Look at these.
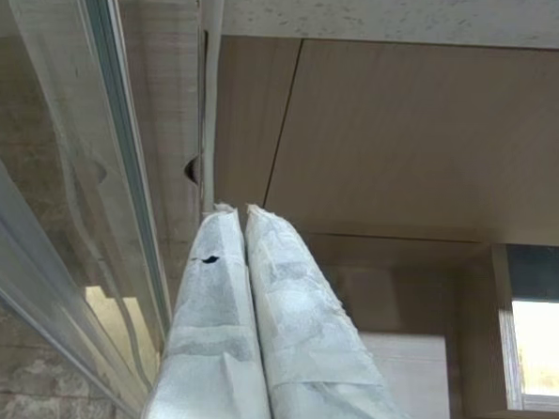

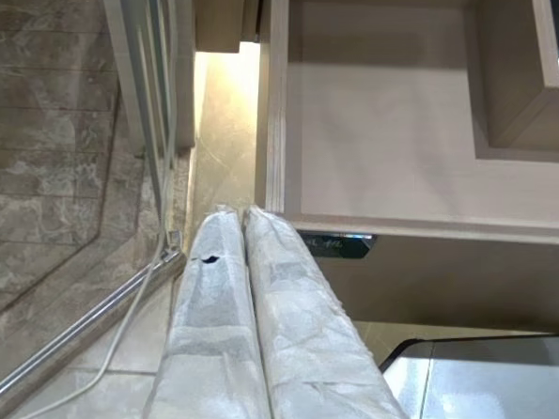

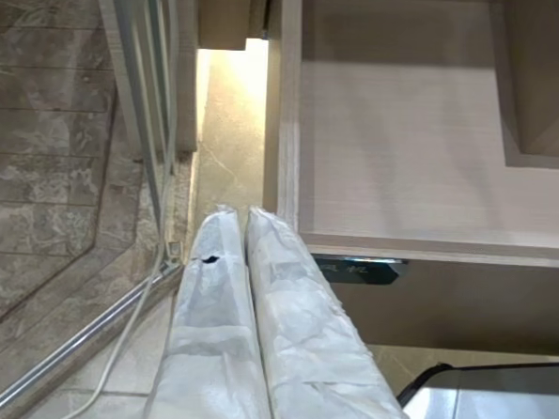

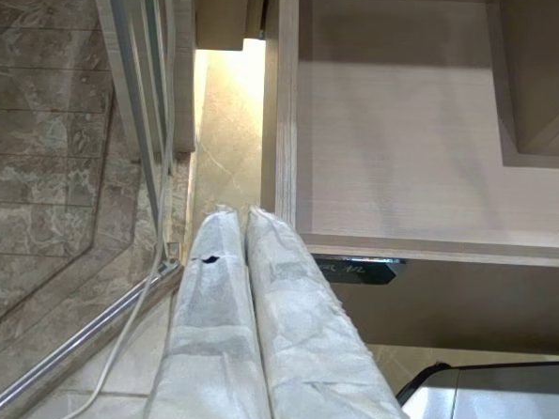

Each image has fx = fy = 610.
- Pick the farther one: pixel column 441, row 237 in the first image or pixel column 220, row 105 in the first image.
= pixel column 441, row 237 in the first image
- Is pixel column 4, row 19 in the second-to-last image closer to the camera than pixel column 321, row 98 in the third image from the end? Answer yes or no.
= no
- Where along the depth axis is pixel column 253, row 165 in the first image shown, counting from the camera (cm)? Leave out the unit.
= 49.1
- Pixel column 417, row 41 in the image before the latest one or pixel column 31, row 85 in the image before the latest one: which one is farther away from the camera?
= pixel column 31, row 85 in the image before the latest one
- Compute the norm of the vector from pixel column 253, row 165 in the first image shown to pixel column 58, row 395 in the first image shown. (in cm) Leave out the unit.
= 57.8
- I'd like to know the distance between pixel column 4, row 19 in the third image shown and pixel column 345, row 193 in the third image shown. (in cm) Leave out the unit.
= 60.0
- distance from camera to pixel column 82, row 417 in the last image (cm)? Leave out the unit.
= 66.9
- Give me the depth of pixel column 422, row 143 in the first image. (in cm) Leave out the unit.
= 46.2
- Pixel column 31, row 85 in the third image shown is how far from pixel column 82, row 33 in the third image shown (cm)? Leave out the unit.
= 11.1
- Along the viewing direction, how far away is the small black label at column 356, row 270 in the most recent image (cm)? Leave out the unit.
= 38.8
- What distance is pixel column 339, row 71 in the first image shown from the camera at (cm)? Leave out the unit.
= 38.2
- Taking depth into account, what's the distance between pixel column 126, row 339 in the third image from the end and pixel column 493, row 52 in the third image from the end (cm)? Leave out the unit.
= 53.5
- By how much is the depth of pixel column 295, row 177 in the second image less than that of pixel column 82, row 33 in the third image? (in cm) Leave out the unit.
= 23.5
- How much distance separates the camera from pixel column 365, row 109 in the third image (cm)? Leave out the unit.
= 63.9
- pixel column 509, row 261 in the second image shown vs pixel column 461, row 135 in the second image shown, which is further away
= pixel column 461, row 135 in the second image shown
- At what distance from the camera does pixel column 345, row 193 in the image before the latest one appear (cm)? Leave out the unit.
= 60.1
